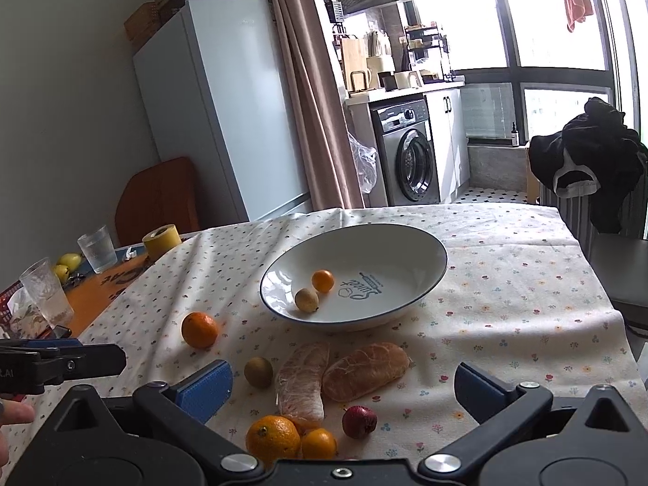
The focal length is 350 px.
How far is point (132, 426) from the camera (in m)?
0.08
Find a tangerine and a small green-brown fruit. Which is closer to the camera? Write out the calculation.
Tangerine: at (200, 330), depth ≈ 35.3 cm
Small green-brown fruit: at (259, 372), depth ≈ 29.3 cm
Compare the depths: 29.3 < 35.3
Closer to the camera: small green-brown fruit
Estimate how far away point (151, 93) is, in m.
1.14
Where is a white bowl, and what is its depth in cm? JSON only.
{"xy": [406, 248], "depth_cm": 41.6}
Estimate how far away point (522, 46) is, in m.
1.92
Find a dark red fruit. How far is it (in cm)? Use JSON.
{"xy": [359, 421], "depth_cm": 22.8}
